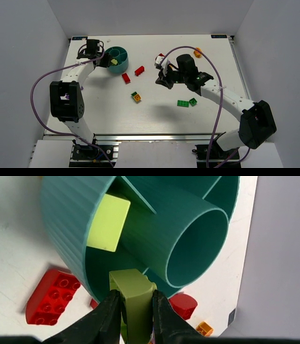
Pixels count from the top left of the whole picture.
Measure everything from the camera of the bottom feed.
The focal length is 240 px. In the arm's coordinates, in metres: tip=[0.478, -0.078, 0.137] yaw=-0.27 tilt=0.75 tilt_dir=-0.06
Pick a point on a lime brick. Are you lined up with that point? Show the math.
Lime brick: pixel (108, 222)
Going straight down, the gripper lands at: (51, 220)
Gap right in the picture: about 0.001 m
Gap up in the picture: about 0.040 m
Picture right, in the arm's axes = (cos(yaw), sin(yaw)) = (cos(-0.27), sin(-0.27)) = (0.964, -0.267)
Picture up, in the arm's axes = (-sin(yaw), cos(yaw)) = (0.267, 0.964)
Move = gap right * picture right + gap up * picture up = 0.001 * (0.964, -0.267) + 0.040 * (0.267, 0.964) = (0.012, 0.038) m
New position = tip + move = (0.478, -0.078) + (0.012, 0.038) = (0.490, -0.040) m
Distance to move = sqrt(0.012^2 + 0.038^2) = 0.040 m
Lined up (within 0.02 m)? 0.040 >= 0.02, so no
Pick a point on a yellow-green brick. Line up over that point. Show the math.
Yellow-green brick: pixel (133, 319)
Going straight down, the gripper lands at: (51, 220)
Gap right in the picture: about -0.014 m, ignoring height (the point only appears right of the landing spot because of the viewpoint)
Gap up in the picture: about 0.002 m
Picture right, in the arm's axes = (cos(yaw), sin(yaw)) = (cos(-0.27), sin(-0.27)) = (0.964, -0.267)
Picture up, in the arm's axes = (-sin(yaw), cos(yaw)) = (0.267, 0.964)
Move = gap right * picture right + gap up * picture up = -0.014 * (0.964, -0.267) + 0.002 * (0.267, 0.964) = (-0.013, 0.006) m
New position = tip + move = (0.478, -0.078) + (-0.013, 0.006) = (0.465, -0.072) m
Distance to move = sqrt((-0.013)^2 + 0.006^2) = 0.014 m
Lined up to begin with (within 0.02 m)? 0.014 < 0.02, so yes
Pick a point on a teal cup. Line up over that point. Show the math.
Teal cup: pixel (71, 199)
Going straight down, the gripper lands at: (51, 220)
Gap right in the picture: about -0.008 m, ignoring height (the point only appears right of the landing spot because of the viewpoint)
Gap up in the picture: about 0.051 m
Picture right, in the arm's axes = (cos(yaw), sin(yaw)) = (cos(-0.27), sin(-0.27)) = (0.964, -0.267)
Picture up, in the arm's axes = (-sin(yaw), cos(yaw)) = (0.267, 0.964)
Move = gap right * picture right + gap up * picture up = -0.008 * (0.964, -0.267) + 0.051 * (0.267, 0.964) = (0.006, 0.051) m
New position = tip + move = (0.478, -0.078) + (0.006, 0.051) = (0.484, -0.027) m
Distance to move = sqrt(0.006^2 + 0.051^2) = 0.051 m
Lined up to begin with (within 0.02 m)? 0.051 >= 0.02, so no
